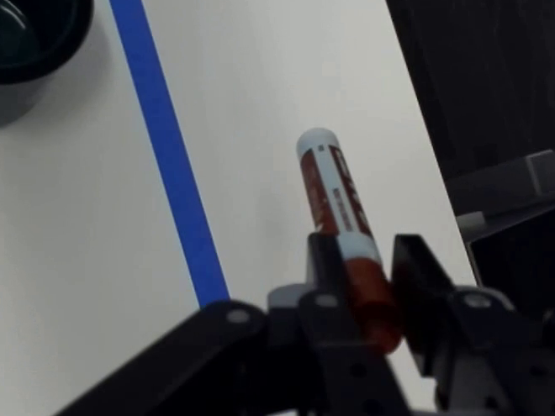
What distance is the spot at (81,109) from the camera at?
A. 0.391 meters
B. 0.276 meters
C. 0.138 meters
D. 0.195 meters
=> A
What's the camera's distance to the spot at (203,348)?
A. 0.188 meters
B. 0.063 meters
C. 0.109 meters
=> C
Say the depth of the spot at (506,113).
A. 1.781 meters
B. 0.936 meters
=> A
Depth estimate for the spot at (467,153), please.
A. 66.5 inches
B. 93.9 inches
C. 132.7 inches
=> A
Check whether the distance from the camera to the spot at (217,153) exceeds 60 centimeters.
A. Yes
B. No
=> B
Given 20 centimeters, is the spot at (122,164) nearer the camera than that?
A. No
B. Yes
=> A
